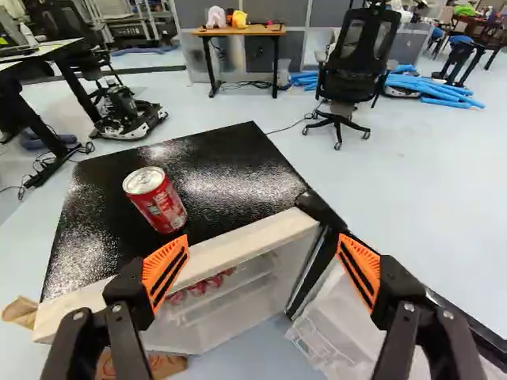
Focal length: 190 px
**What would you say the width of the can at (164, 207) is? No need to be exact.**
6 centimetres

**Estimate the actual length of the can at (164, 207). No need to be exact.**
11 centimetres

